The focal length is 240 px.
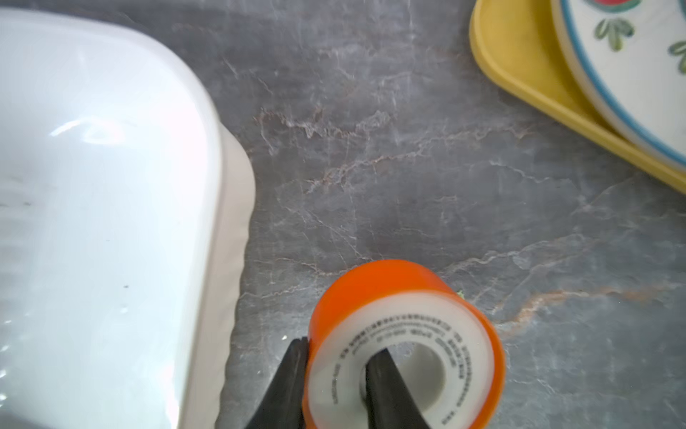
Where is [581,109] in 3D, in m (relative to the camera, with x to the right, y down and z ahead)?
(0.135, -0.053, 0.131)

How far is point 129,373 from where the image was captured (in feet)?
0.47

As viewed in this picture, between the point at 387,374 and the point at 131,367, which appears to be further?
the point at 131,367

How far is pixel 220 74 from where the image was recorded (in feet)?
0.50

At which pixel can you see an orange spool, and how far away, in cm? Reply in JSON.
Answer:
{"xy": [404, 330], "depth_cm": 7.7}

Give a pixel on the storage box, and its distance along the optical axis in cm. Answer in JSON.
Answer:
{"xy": [215, 192], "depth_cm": 8.3}

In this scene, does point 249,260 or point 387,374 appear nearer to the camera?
point 387,374

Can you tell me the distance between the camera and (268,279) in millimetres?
146

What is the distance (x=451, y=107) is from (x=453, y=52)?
32 millimetres

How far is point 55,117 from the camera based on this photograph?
5.54 inches

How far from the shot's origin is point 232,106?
0.497ft

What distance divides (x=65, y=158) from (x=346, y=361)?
0.667ft

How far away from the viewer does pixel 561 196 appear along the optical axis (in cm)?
14.0

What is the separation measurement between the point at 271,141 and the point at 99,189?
0.365ft

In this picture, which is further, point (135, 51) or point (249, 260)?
point (249, 260)

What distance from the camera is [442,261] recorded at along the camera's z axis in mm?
142

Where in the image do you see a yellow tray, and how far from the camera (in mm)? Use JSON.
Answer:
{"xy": [520, 74], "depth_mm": 133}

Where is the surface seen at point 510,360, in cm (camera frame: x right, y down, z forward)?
(10.1, 7.9, 13.8)

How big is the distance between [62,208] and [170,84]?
0.13 m

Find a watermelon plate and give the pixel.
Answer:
(639, 92)

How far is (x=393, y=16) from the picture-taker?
0.488ft
